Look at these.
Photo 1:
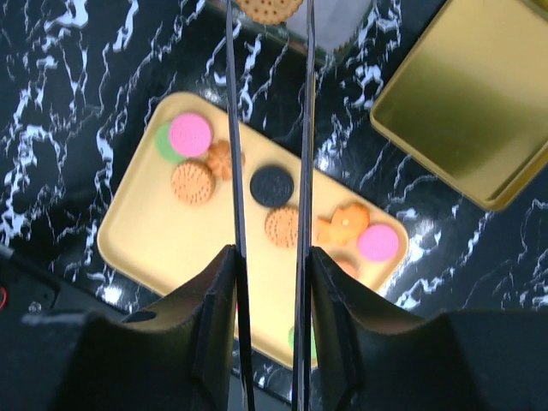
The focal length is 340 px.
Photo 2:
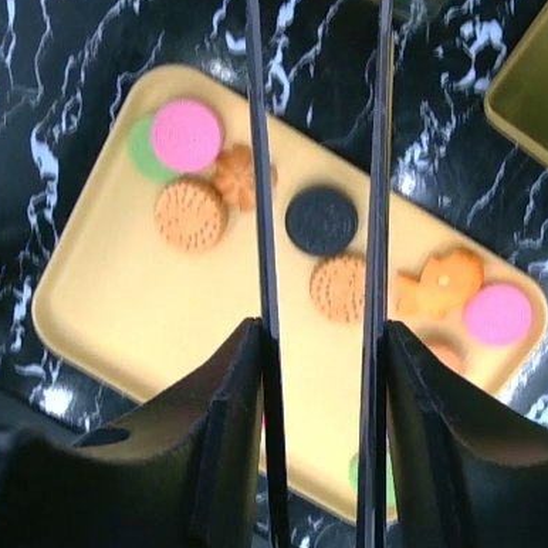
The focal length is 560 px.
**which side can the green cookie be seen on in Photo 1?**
left

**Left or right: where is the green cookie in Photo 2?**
left

